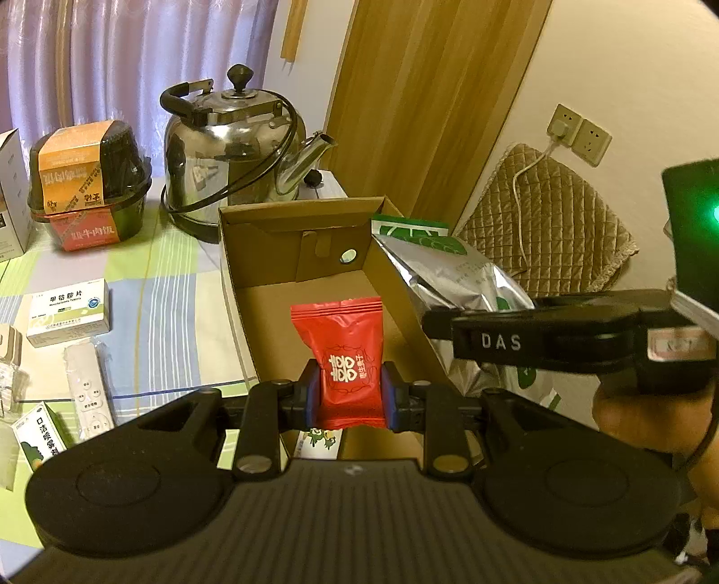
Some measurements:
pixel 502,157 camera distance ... 75.8 cm
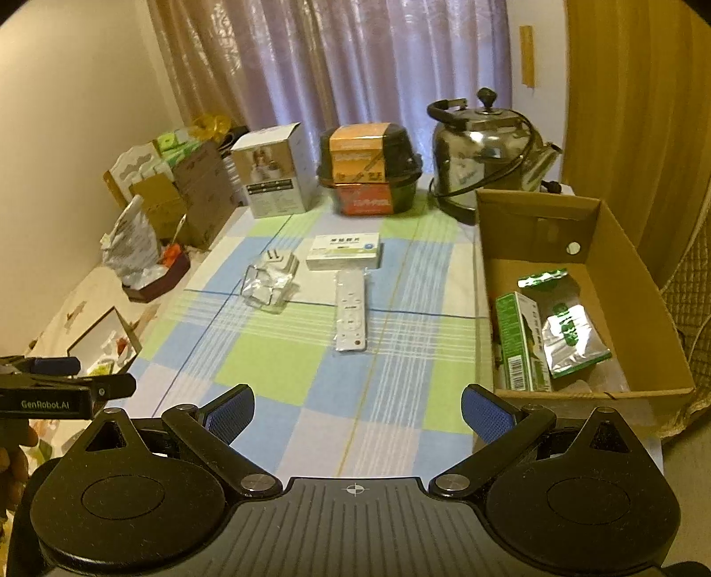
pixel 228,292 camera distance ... 57.4 cm
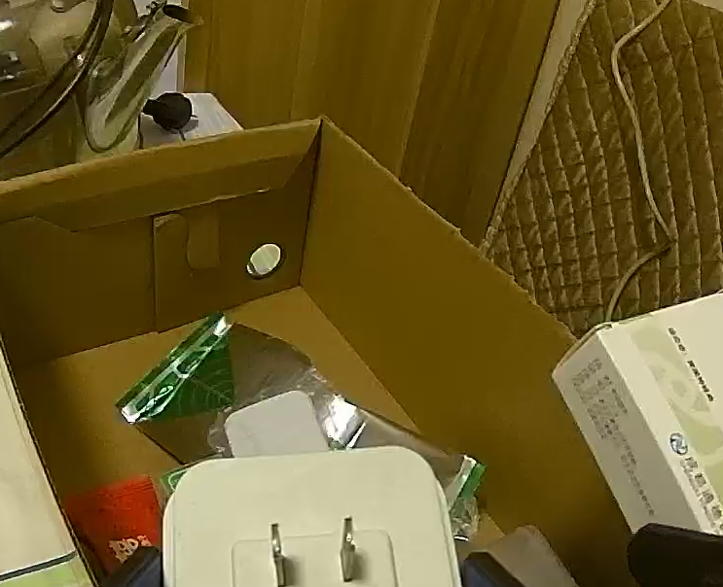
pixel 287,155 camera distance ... 41.6 cm
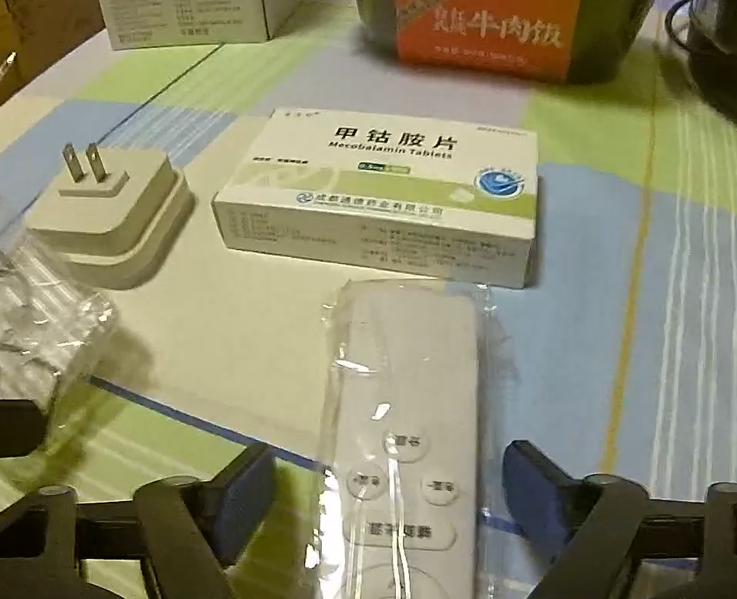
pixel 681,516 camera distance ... 7.7 cm
